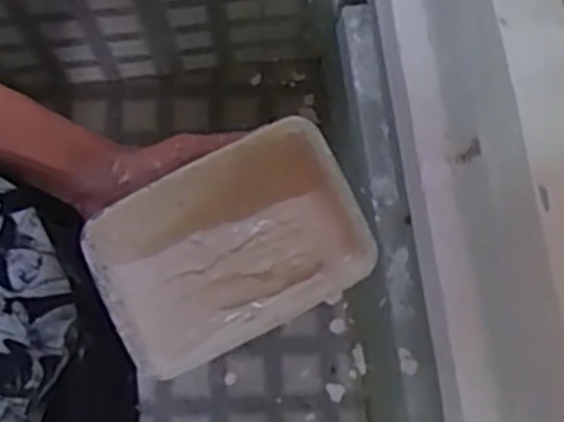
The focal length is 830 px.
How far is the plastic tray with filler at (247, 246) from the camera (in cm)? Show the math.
Edge pixels: (105, 306), (349, 185)
Actual size ≈ 17.6 cm
Size in pixels = √((349 − 105)² + (306 − 185)²) = 272 px
Depth = focal length × actual size ÷ size in pixels = 830 × 17.6 ÷ 272 = 53.7 cm
